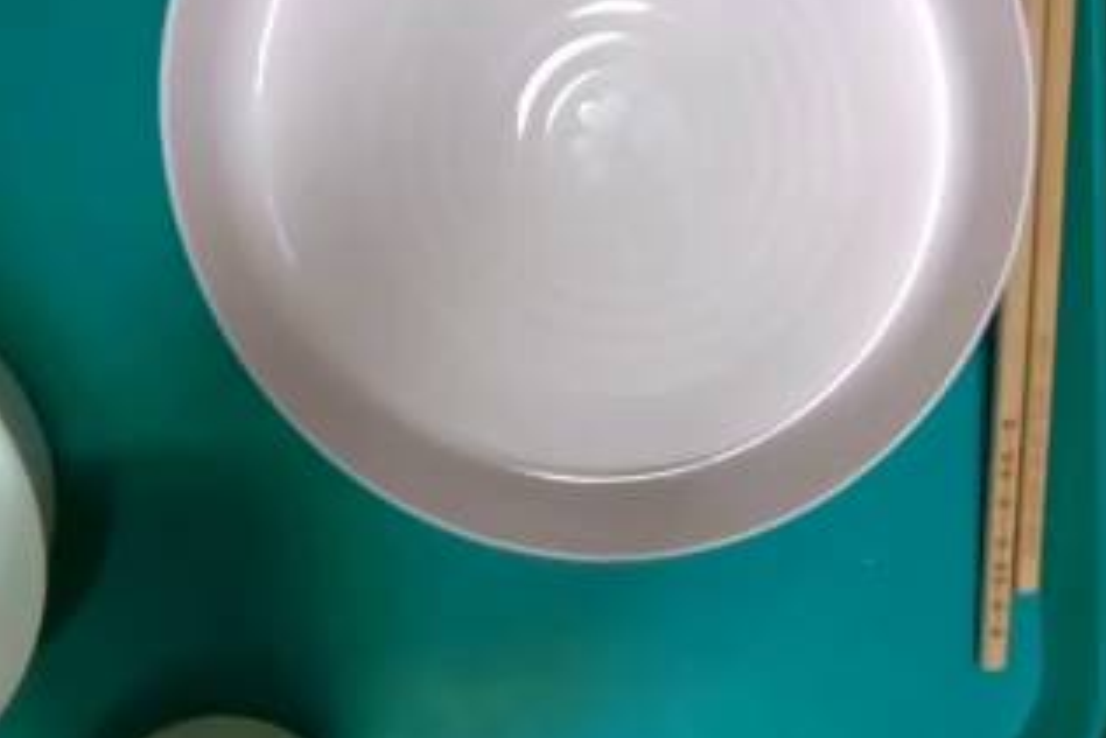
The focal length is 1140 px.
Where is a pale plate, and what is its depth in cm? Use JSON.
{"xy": [600, 78], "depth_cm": 25.4}
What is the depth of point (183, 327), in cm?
24.9
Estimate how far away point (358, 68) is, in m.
0.240
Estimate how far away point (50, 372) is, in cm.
24.5
